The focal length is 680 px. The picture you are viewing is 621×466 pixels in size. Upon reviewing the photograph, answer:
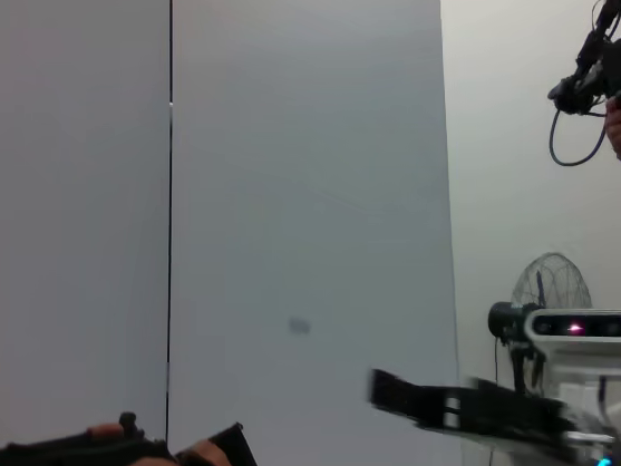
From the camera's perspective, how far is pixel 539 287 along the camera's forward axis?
301.1cm

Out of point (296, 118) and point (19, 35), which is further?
point (296, 118)

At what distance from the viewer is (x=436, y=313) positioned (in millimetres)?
879

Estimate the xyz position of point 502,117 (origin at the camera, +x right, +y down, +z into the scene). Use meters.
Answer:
(0.755, -0.456, 2.721)

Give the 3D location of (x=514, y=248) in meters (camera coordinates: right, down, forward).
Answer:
(0.867, 0.065, 2.927)

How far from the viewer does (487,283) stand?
9.798ft

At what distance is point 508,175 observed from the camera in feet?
9.160

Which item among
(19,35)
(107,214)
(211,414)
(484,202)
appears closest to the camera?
(19,35)

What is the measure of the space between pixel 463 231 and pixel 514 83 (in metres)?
0.637

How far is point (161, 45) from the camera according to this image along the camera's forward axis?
100.9 centimetres

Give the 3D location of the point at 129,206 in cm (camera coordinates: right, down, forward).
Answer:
(-24.0, -3.5, 89.8)

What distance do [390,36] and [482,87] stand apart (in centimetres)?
191.2

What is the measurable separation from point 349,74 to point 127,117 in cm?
31.0

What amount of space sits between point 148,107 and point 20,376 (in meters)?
0.428

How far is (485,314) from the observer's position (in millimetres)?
3123

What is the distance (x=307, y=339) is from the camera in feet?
3.014

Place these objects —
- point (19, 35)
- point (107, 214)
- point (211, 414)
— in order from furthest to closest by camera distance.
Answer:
point (211, 414) → point (107, 214) → point (19, 35)

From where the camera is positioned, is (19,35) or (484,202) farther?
(484,202)

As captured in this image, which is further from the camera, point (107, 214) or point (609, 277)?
point (609, 277)

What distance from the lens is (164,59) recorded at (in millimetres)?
1013

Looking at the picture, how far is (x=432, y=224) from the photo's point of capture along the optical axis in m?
0.896

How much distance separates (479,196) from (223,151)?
1.999 metres

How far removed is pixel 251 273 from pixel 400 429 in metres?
0.290
